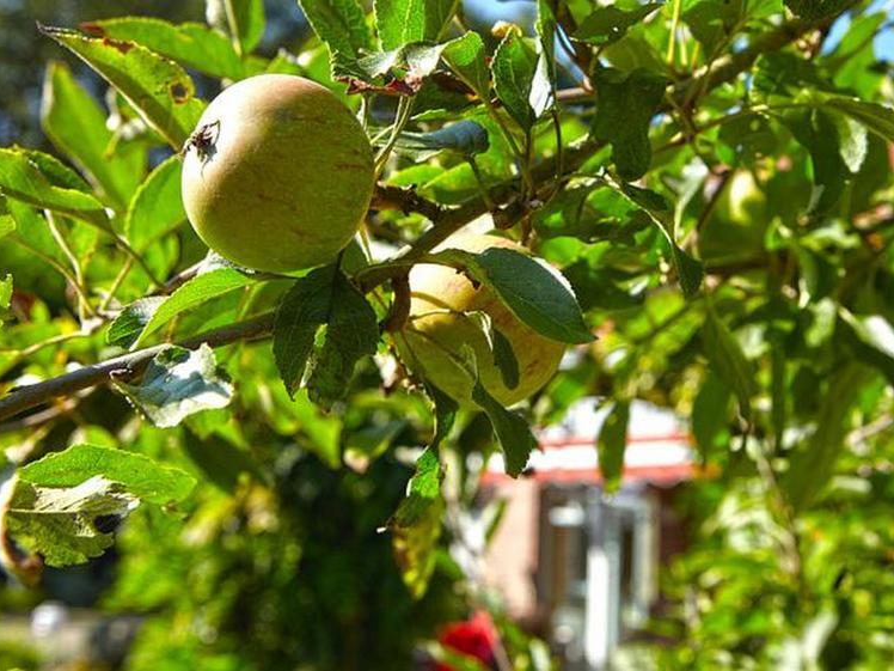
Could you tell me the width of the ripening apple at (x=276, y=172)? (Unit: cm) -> 6.9 cm
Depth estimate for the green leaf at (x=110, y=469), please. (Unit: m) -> 0.677 m
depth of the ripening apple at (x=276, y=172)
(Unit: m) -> 0.676 m
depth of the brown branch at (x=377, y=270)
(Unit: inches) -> 28.2 in
